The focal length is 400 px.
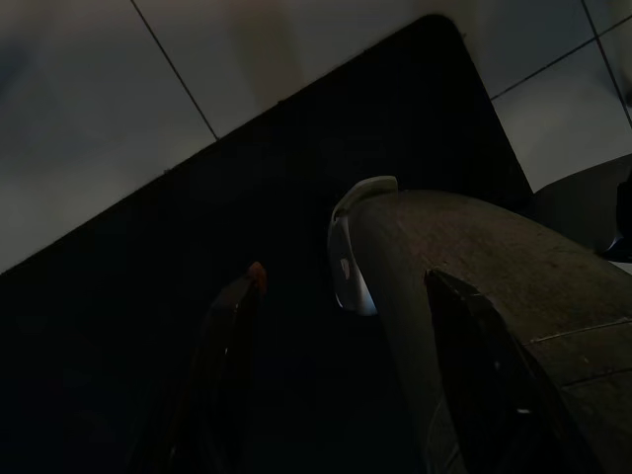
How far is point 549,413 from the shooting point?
2.58 inches

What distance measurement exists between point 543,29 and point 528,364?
25.71 inches

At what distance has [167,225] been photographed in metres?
0.561

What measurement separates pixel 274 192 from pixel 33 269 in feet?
1.150

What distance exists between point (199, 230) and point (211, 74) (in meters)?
0.216

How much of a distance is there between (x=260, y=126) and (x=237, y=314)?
19.69 inches

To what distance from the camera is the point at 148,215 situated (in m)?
0.556

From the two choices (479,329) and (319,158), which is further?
(319,158)

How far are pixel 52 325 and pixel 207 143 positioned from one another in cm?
33.8

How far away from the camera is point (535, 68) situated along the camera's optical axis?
57.4 centimetres

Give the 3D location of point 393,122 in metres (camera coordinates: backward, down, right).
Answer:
(-0.558, -0.156, 0.103)

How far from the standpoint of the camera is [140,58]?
1.788ft

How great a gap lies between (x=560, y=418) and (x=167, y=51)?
0.607 m

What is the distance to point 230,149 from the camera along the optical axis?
1.806 feet

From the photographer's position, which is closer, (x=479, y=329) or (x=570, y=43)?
(x=479, y=329)

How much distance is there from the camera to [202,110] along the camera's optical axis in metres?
0.556

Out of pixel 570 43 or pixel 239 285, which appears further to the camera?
pixel 570 43

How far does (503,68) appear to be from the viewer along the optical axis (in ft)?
1.867

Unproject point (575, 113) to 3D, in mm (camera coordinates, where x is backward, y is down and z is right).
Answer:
(-587, -179, 375)

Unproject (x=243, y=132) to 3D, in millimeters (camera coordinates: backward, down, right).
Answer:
(-552, -141, -104)

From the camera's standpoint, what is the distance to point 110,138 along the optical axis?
55.4 centimetres
